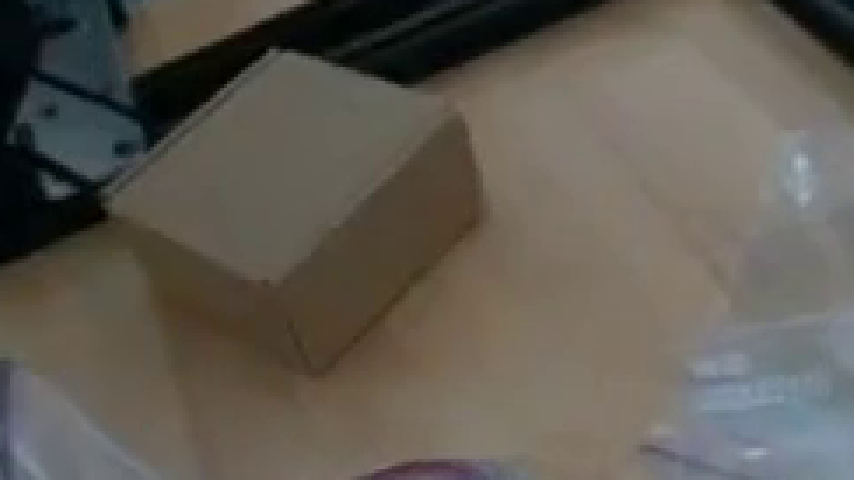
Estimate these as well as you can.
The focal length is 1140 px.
will need to grip the small cardboard box, how wide is it
Roughly is fine.
=> 0.12 meters
How far does the camera sit from the small cardboard box? Roughly is fine.
=> 0.41 meters
